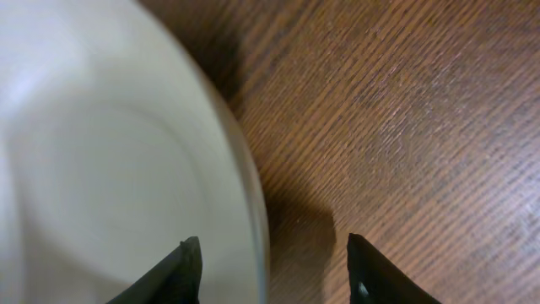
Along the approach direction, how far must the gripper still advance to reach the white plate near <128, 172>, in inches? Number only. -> 2.2
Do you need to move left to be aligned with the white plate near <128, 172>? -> yes
